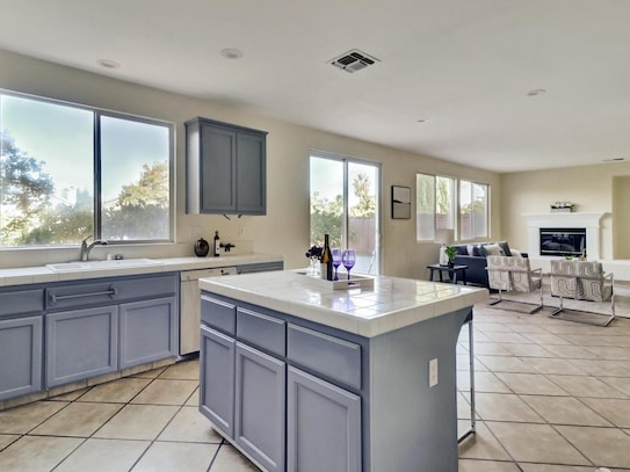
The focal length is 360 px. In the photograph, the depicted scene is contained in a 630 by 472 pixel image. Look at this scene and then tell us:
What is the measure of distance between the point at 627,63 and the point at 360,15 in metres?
2.50

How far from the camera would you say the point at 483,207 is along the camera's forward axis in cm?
936

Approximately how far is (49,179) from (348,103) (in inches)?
119

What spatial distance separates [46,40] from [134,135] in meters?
1.02

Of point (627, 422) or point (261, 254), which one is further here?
point (261, 254)

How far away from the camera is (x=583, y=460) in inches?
77.7

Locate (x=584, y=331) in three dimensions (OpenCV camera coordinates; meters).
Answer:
(3.14, 1.12, 4.36)

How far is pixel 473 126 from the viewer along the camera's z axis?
517cm

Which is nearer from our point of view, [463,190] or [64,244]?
[64,244]

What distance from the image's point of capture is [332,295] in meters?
1.76

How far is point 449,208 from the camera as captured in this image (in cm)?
811

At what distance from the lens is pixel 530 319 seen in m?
4.89

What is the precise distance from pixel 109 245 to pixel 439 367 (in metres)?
2.96

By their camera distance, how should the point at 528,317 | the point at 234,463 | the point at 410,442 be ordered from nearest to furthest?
the point at 410,442
the point at 234,463
the point at 528,317

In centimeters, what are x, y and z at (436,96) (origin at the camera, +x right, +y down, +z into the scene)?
(129, -148, 395)

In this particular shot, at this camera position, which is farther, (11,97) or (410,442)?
(11,97)

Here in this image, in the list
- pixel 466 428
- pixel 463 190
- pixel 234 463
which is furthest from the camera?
pixel 463 190

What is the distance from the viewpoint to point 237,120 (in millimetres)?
4261

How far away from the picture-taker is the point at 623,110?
4543mm

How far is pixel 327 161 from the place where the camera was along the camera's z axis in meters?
5.44

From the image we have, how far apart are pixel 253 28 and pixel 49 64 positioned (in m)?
1.83

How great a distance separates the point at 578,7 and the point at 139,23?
2857 millimetres

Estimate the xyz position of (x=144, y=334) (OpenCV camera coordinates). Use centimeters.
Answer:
(-141, 82, 293)
